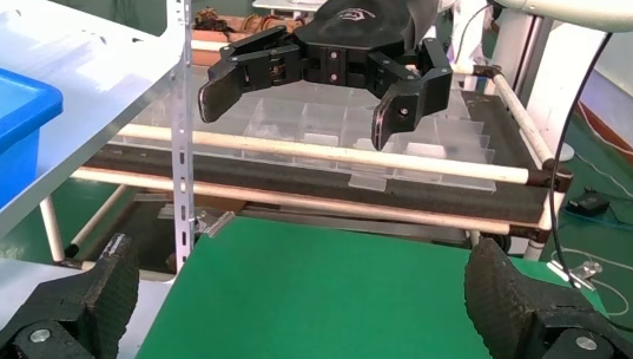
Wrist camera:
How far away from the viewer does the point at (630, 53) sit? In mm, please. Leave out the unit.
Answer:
3319
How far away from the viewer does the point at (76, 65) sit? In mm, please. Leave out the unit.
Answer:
553
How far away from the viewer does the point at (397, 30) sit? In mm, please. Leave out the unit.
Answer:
345
